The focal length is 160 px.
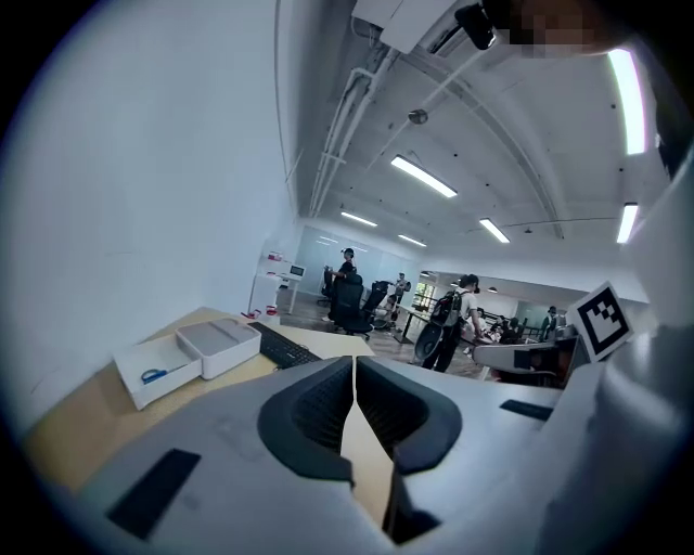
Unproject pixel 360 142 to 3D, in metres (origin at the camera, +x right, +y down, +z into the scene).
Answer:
(0.184, -2.492, 2.557)

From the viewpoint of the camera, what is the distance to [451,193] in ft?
6.897

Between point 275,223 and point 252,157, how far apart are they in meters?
1.374

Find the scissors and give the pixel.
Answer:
[155, 375]

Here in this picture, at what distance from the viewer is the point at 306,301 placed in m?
4.221

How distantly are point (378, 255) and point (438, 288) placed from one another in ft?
7.556

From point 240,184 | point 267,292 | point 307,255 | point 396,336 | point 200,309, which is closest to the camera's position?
point 200,309

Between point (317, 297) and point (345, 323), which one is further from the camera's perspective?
point (317, 297)

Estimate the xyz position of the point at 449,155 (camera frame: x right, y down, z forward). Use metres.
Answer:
(1.675, -2.052, 2.164)

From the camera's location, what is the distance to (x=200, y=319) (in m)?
0.594

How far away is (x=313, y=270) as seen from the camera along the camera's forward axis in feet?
16.405

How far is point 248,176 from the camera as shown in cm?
86.4

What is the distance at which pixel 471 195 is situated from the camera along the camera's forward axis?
2877mm

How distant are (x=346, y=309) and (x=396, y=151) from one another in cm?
293.0

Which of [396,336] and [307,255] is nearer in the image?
[396,336]

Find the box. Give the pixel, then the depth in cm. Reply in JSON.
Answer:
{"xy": [222, 345], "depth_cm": 40.4}

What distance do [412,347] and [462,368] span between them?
0.995 metres

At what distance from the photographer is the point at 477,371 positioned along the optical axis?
2242mm

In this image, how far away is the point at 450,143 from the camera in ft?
6.298
